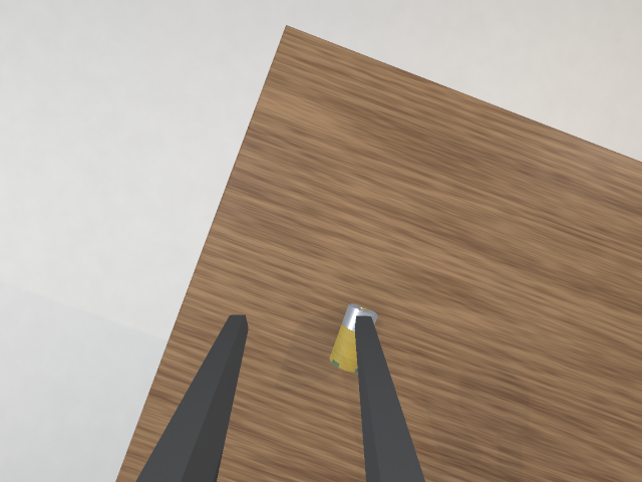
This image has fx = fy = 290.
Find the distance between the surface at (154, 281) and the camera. 85.9 centimeters or so.
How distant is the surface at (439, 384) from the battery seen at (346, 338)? It's about 10.3 centimeters.
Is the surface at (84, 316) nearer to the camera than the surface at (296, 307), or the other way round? It's the surface at (296, 307).
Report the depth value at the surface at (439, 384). About 25.9 centimeters.
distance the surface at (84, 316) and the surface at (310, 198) 95.1 centimeters or so.
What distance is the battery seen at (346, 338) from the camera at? Around 23.4 centimeters.
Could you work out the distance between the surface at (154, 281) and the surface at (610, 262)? 97.3 centimeters
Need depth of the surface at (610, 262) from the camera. Around 26.4 centimeters.
